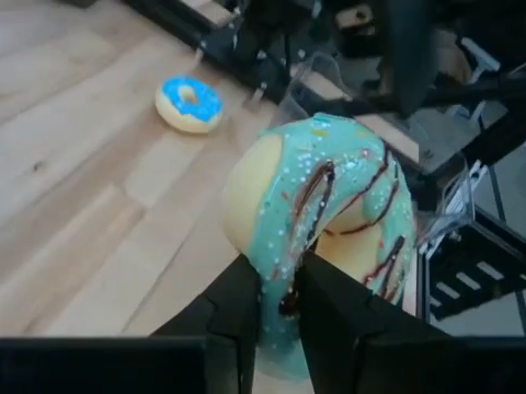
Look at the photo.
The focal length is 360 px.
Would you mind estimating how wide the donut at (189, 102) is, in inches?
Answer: 3.1 inches
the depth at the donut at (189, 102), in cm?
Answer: 42.3 centimetres
